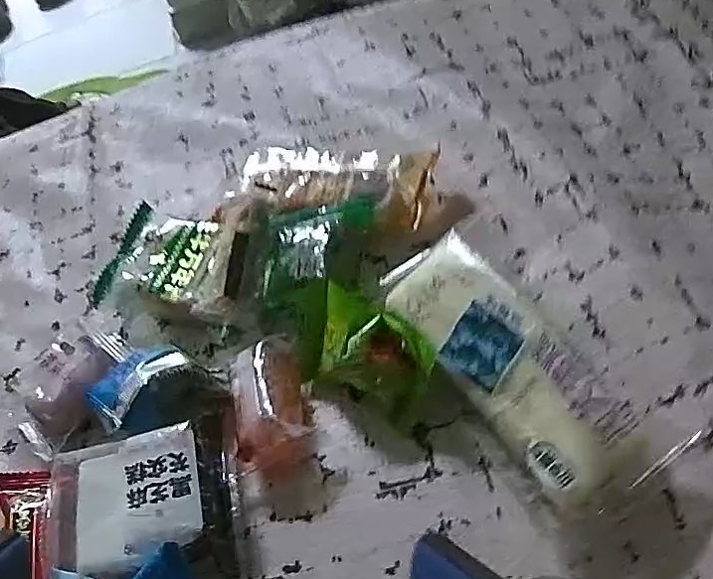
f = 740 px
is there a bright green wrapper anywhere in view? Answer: Yes, near the middle
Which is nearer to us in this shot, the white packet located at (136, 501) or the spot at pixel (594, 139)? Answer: white packet located at (136, 501)
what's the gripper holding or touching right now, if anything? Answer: Nothing that I can see
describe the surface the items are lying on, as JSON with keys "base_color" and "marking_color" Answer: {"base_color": "light grey", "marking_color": "black"}
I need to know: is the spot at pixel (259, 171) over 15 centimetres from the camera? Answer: yes
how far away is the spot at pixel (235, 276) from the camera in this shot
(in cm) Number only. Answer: 30.3
